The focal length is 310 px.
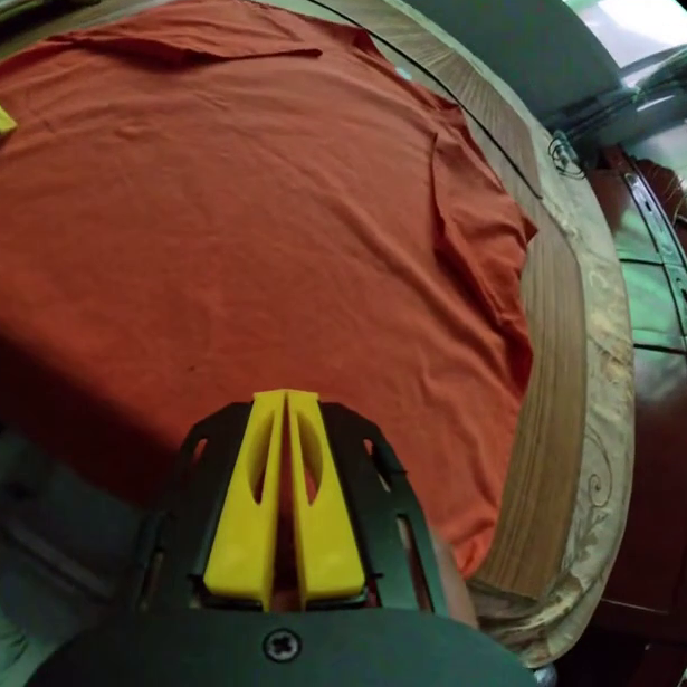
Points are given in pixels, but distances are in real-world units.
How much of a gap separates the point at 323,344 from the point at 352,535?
13.7 centimetres

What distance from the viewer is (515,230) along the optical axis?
1.255 feet

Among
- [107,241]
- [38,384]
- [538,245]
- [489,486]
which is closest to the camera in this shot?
[38,384]

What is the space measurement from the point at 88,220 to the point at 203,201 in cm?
7.1

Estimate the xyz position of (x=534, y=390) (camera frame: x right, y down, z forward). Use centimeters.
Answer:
(23.9, 4.7, 35.2)

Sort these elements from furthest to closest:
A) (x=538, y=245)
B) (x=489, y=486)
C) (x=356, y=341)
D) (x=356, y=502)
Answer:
1. (x=538, y=245)
2. (x=489, y=486)
3. (x=356, y=341)
4. (x=356, y=502)

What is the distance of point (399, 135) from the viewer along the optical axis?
328mm

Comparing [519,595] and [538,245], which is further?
[538,245]

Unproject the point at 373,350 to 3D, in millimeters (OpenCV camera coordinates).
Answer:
(20, 4, 213)

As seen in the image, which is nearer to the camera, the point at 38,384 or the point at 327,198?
the point at 38,384

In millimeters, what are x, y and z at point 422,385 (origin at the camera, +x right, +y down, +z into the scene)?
(60, 30, 232)

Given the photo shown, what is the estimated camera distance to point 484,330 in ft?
0.985

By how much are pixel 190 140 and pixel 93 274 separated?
0.414 feet

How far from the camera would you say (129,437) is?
12.0 centimetres

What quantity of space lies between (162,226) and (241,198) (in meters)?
0.057

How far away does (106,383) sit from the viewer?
0.390 ft

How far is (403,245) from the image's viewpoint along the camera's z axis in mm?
265

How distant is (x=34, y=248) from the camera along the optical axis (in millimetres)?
114

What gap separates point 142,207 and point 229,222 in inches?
2.15

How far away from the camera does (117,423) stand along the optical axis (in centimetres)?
11.8

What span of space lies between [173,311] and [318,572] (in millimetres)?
143

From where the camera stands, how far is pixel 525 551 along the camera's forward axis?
0.901ft

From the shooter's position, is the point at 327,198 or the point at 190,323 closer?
the point at 190,323
